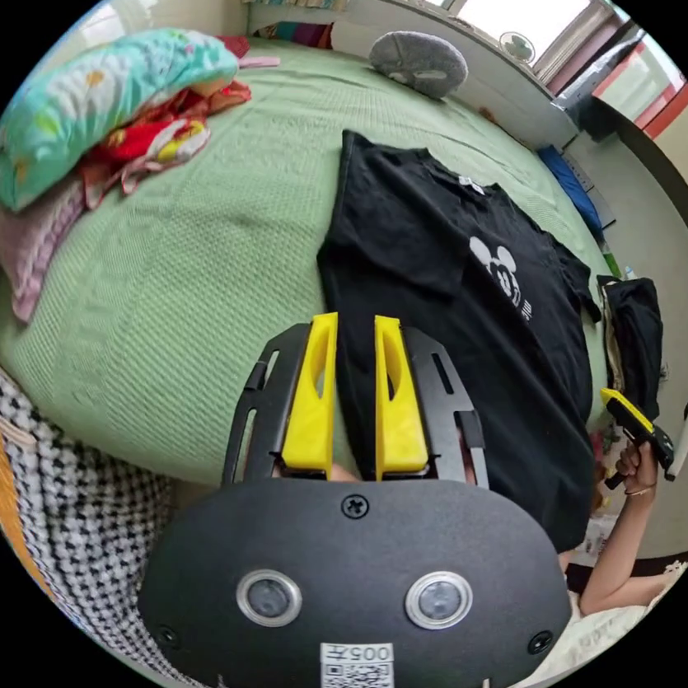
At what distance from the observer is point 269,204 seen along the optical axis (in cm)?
23.1

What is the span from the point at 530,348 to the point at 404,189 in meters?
0.302

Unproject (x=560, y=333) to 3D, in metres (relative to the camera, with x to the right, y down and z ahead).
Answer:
(0.426, -0.016, 0.331)

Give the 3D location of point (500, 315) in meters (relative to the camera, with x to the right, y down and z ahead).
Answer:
(0.222, -0.038, 0.281)

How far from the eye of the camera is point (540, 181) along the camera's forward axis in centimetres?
65.2

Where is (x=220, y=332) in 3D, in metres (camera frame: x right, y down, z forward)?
(-0.116, -0.010, 0.199)

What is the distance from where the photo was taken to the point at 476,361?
0.860ft

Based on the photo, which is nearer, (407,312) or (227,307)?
(227,307)

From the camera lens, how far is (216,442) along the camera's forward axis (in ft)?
0.598

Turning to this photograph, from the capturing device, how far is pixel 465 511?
0.145ft

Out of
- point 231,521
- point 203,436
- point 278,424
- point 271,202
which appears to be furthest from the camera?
point 271,202

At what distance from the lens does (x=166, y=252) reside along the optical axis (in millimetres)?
197

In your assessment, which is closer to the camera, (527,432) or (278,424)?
(278,424)

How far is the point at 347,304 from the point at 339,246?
0.217ft

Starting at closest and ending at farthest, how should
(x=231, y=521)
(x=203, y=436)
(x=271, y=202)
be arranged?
1. (x=231, y=521)
2. (x=203, y=436)
3. (x=271, y=202)

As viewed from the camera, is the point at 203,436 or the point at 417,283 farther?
the point at 417,283

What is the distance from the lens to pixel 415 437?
2.72 inches

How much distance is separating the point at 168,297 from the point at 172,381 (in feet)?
0.272

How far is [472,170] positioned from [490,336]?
44.0 centimetres

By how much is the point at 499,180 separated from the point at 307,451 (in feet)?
2.443

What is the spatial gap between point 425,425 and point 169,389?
0.212m

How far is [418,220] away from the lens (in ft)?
0.911

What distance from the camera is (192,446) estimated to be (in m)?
0.177
